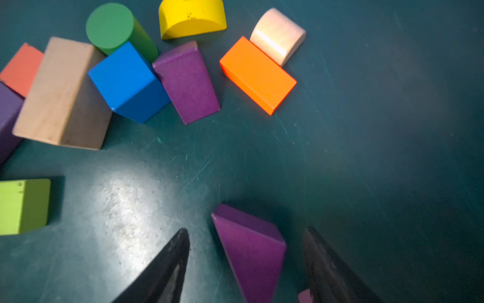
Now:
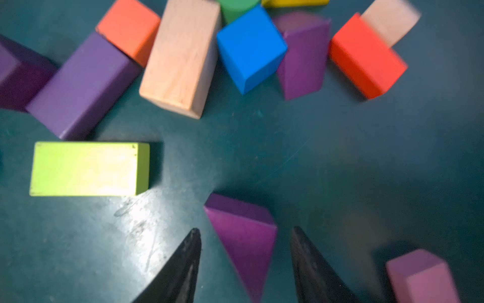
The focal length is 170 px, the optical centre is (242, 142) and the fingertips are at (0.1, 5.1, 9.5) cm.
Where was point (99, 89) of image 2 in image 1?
out of view
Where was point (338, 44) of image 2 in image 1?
[225, 66]
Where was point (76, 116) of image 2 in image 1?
out of view
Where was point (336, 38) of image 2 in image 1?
[222, 61]
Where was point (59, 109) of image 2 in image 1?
out of view
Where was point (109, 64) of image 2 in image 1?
[5, 108]
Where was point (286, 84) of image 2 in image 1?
[178, 110]
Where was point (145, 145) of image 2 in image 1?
[43, 180]
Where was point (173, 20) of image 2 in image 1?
[49, 64]
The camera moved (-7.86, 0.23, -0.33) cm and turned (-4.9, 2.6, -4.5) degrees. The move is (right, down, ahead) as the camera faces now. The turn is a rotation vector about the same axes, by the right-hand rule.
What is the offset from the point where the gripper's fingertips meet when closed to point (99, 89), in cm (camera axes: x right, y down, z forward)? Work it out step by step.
In image 1: out of view, so can't triangulate
Depth ≈ 10.6 cm
Right of the camera ≈ -8.9 cm
Down from the camera ≈ -3.1 cm
Offset = (right, down, depth) - fingertips = (-8.9, -3.1, 10.6) - (0.1, 5.1, 9.5) = (-9.0, -8.2, 1.1) cm
Between the fingers? no
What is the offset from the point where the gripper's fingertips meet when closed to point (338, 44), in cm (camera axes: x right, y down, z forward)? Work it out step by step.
In image 1: (225, 66)
Lens distortion: small
Corrected for the turn = (225, 66) rotated by (4.9, -2.6, 4.5) degrees = (223, 46)
Parallax in x = 223 - 338 = -115 px
Pixels from centre = 223 - 242 = -19 px
Depth = (focal length × move right - pixels from centre × move ahead) / parallax = (170 × (-7.86) - (-19) × (-0.33)) / (-115) = (-1336.2 - 6.27) / (-115) = -1342.47 / (-115) = 11.7 cm
Right of the camera ≈ 6.7 cm
Down from the camera ≈ -6.3 cm
Offset = (right, down, depth) - fingertips = (6.7, -6.3, 11.7) - (0.1, 5.1, 9.5) = (6.6, -11.4, 2.2) cm
Between the fingers? no
